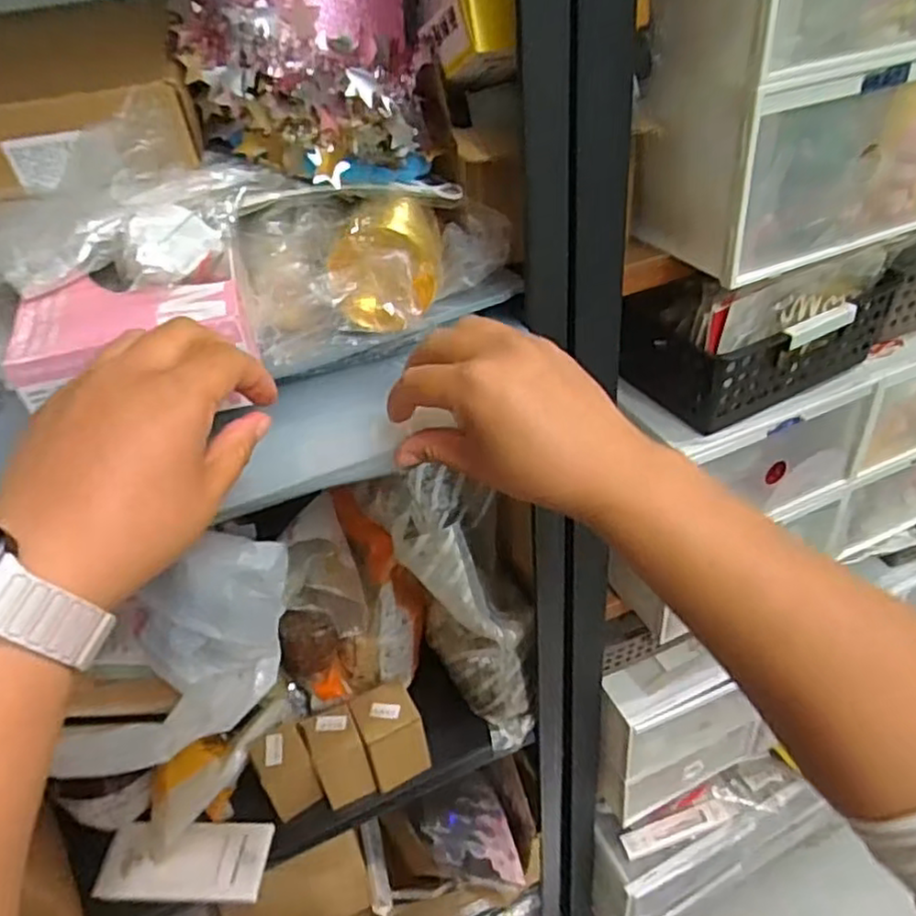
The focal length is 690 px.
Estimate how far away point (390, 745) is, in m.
0.700
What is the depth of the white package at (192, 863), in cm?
68.6
